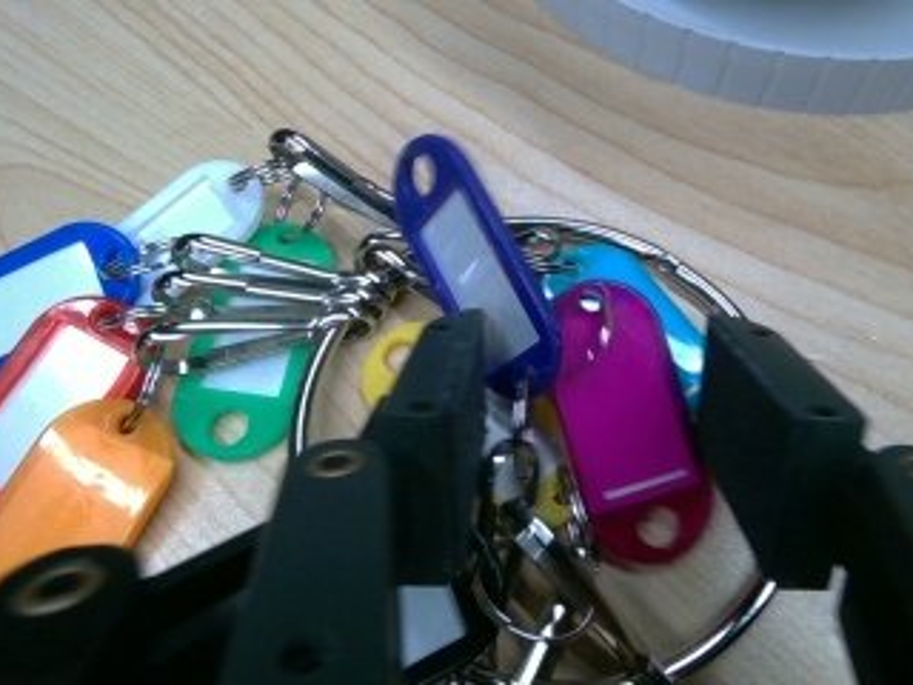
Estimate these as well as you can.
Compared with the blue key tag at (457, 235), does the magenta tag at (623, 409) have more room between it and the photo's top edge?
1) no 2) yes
2)
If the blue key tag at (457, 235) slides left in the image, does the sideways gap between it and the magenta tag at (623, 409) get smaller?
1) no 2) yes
1)
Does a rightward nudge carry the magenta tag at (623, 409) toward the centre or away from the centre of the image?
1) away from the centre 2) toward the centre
1)
